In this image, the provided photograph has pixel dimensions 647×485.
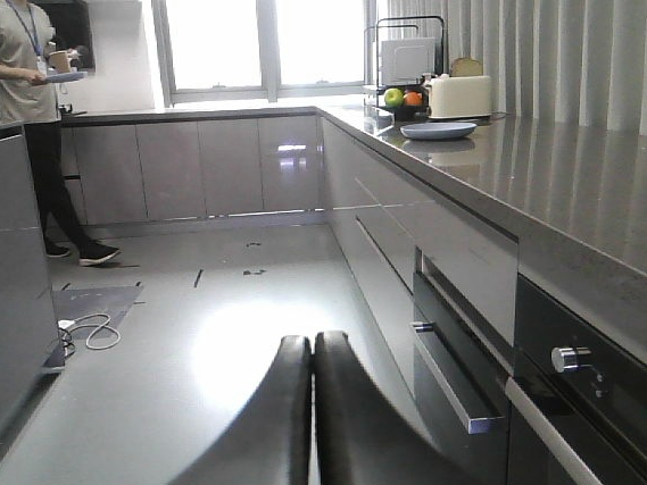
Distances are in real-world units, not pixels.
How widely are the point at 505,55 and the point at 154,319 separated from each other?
1.861 metres

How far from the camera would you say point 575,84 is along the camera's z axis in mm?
1820

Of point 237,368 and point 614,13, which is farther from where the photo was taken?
point 237,368

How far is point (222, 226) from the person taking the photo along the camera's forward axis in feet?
13.127

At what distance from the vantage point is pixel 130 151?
3.768 meters

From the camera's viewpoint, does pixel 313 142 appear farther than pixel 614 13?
Yes

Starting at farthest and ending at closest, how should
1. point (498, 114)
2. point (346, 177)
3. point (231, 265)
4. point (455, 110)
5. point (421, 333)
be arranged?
1. point (231, 265)
2. point (346, 177)
3. point (498, 114)
4. point (455, 110)
5. point (421, 333)

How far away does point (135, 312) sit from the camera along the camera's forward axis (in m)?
2.595

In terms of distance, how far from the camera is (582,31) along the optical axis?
1.770 meters

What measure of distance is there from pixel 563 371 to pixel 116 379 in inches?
66.81

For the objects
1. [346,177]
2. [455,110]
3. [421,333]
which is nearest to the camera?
[421,333]

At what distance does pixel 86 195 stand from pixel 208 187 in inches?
32.09

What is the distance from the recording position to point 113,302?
2.737m

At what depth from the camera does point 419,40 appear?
2.898 m

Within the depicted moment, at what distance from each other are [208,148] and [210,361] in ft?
6.812

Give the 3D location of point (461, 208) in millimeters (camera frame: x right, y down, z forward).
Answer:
(258, -64, 1062)

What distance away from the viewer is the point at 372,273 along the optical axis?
218.4 cm

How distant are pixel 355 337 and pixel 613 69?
127.4cm

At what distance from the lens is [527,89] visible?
2.159 meters

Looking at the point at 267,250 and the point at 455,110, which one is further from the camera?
the point at 267,250

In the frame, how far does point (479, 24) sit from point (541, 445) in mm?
2168

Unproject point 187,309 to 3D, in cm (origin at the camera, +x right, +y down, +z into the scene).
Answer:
(-63.6, 31.3, 261.9)

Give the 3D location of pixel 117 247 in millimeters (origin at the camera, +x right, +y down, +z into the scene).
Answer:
(-1340, 29, 3650)
